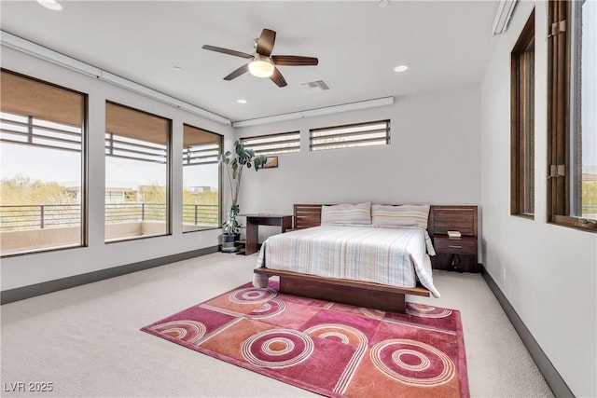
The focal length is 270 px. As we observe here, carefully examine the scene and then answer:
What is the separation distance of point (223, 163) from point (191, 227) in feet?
5.14

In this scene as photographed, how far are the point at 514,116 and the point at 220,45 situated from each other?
307 cm

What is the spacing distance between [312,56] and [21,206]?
395 centimetres

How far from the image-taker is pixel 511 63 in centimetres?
250

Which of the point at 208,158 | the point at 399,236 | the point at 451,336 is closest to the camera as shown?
the point at 451,336

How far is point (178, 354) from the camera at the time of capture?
189 centimetres

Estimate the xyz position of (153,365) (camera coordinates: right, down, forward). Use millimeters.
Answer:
(-946, 1088, 1761)

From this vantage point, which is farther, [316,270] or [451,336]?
[316,270]

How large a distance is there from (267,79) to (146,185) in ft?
8.72

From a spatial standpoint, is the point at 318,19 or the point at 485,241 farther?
the point at 485,241

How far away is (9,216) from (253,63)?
10.9 feet

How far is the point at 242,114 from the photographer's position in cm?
555

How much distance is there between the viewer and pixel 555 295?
1544 mm

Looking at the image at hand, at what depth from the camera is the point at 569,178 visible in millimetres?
1581

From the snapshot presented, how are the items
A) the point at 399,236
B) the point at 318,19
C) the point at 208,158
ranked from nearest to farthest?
the point at 318,19
the point at 399,236
the point at 208,158

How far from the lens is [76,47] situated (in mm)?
3070

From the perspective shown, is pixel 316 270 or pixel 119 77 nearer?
pixel 316 270

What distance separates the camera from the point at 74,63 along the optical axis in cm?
330

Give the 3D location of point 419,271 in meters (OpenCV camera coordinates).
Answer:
(1.08, 0.65, 2.42)

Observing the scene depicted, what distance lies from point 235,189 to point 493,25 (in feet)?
16.6

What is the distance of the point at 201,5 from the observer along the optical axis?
242cm

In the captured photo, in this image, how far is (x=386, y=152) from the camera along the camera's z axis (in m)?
4.75

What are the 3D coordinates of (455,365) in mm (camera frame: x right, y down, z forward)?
(1018, 1082, 1750)
